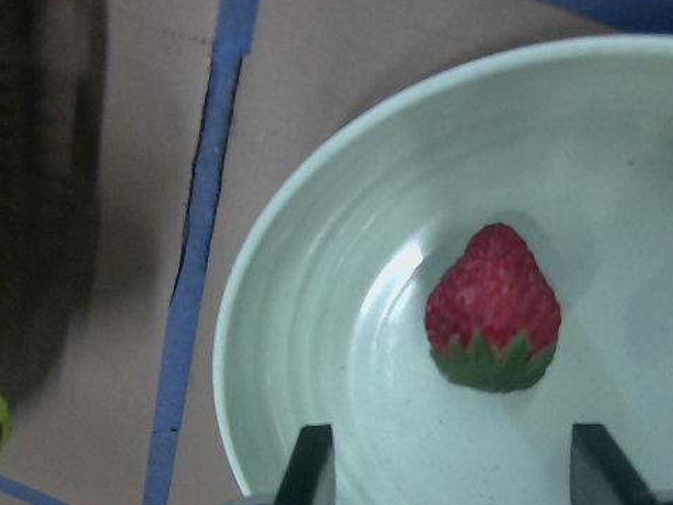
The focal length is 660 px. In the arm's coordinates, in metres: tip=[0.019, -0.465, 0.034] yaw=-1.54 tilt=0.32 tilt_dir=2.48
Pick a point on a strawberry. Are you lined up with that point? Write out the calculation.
Strawberry: pixel (494, 311)
Where the gripper would land: (470, 389)
Gap right in the image ~ 0.006 m
Gap up in the image ~ 0.031 m
Image right, in the arm's axes = (cos(yaw), sin(yaw)) = (cos(-1.54), sin(-1.54)) = (0.031, -1.000)
Image up, in the arm's axes = (-sin(yaw), cos(yaw)) = (1.000, 0.031)
Move = gap right * image right + gap up * image up = 0.006 * (0.031, -1.000) + 0.031 * (1.000, 0.031) = (0.031, -0.005) m
New position = tip + move = (0.019, -0.465) + (0.031, -0.005) = (0.050, -0.470) m
Length of the move = sqrt(0.031**2 + (-0.005)**2) = 0.031 m
Lined up (within 0.02 m)? 0.031 >= 0.02, so no
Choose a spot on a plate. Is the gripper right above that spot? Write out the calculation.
Plate: pixel (666, 171)
Where the gripper would land: (470, 389)
Gap right in the image ~ 0.042 m
Gap up in the image ~ 0.065 m
Image right, in the arm's axes = (cos(yaw), sin(yaw)) = (cos(-1.54), sin(-1.54)) = (0.031, -1.000)
Image up, in the arm's axes = (-sin(yaw), cos(yaw)) = (1.000, 0.031)
Move = gap right * image right + gap up * image up = 0.042 * (0.031, -1.000) + 0.065 * (1.000, 0.031) = (0.066, -0.040) m
New position = tip + move = (0.019, -0.465) + (0.066, -0.040) = (0.085, -0.505) m
Length of the move = sqrt(0.066**2 + (-0.040)**2) = 0.077 m
Lined up (within 0.02 m)? 0.077 >= 0.02, so no
